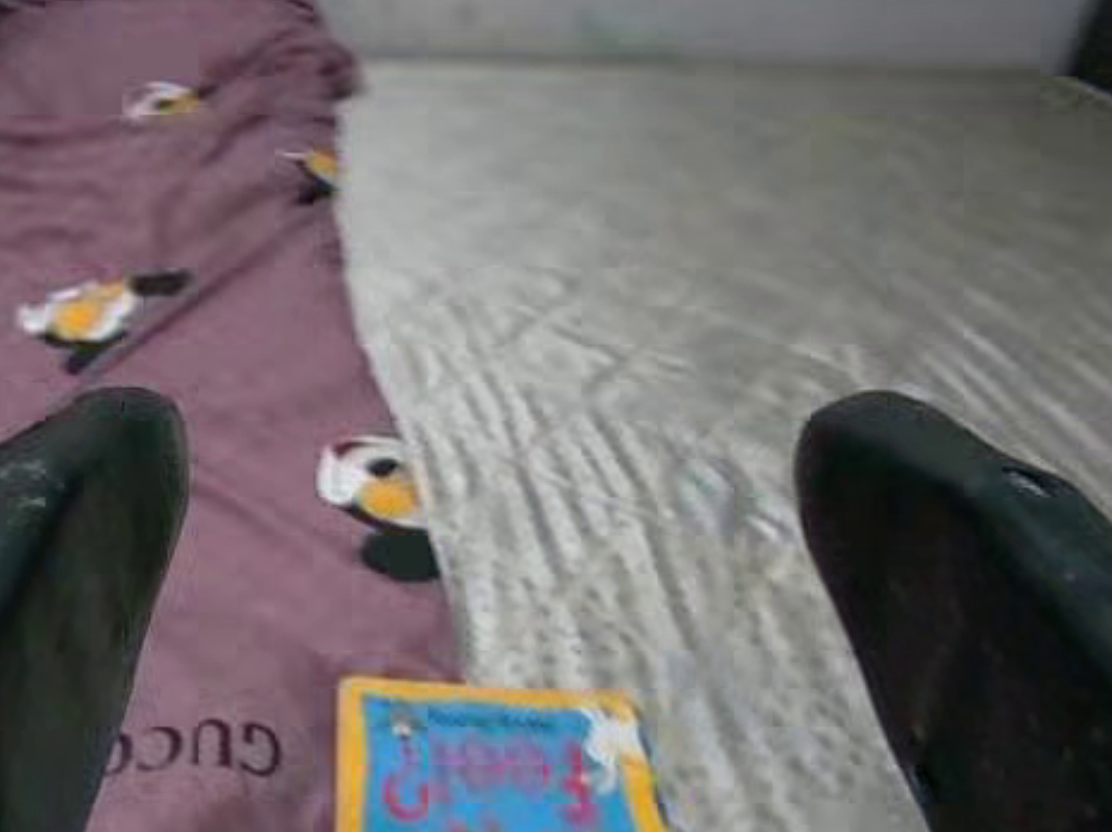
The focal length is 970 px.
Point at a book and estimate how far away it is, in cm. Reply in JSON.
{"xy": [498, 826], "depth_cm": 45.2}
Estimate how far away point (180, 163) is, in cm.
96.8
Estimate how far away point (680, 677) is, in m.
0.555
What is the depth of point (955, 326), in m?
0.903
